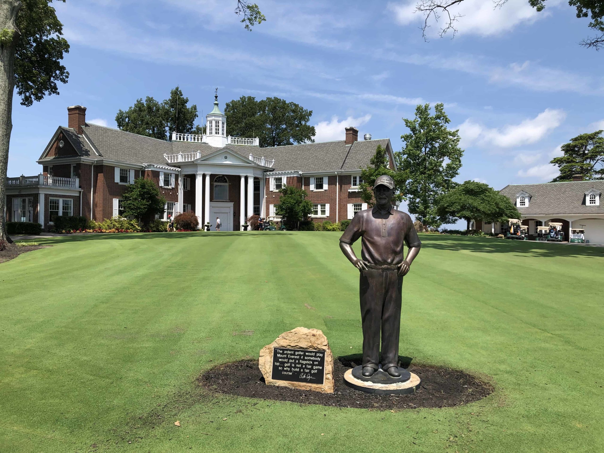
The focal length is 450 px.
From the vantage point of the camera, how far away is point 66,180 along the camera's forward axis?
38969 mm

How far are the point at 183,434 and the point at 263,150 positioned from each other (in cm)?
5145

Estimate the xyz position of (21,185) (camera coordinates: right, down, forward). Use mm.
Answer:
(-23772, -3504, 37844)

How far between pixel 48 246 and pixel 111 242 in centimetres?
282

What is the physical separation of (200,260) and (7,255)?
7787 mm

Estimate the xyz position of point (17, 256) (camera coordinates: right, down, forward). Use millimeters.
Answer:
(-11110, 1182, 17438)

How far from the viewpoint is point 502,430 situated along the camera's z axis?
4.35 m

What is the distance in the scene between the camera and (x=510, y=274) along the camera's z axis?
45.0ft

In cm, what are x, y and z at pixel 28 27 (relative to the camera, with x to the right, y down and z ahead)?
(-1575, -1146, 2578)

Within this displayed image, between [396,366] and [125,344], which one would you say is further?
[125,344]

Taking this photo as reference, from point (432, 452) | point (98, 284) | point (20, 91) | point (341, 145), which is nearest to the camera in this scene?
point (432, 452)

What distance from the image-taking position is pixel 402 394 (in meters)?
5.34

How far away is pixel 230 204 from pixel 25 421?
4343cm

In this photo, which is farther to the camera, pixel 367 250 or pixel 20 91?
pixel 20 91

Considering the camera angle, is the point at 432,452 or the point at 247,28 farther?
the point at 247,28

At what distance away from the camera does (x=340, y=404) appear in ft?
16.5

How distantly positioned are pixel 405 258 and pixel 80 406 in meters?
4.27

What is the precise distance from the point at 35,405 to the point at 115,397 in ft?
2.61

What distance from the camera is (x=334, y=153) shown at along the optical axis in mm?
49469

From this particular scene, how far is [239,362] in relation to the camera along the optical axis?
6.40 m

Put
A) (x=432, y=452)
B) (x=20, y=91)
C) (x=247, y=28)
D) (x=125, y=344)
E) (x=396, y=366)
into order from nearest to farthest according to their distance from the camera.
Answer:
1. (x=432, y=452)
2. (x=396, y=366)
3. (x=125, y=344)
4. (x=247, y=28)
5. (x=20, y=91)

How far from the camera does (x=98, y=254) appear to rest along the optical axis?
58.4ft

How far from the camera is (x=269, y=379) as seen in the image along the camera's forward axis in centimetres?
559
